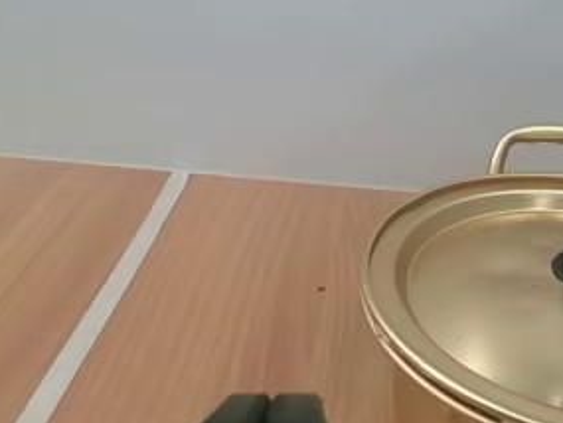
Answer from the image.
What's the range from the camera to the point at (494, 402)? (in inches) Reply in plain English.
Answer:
The point at (494, 402) has a depth from the camera of 8.7 inches.
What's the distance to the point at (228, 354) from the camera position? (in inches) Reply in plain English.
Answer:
In camera coordinates, the point at (228, 354) has a depth of 13.9 inches.
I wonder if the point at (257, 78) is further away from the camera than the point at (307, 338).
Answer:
yep
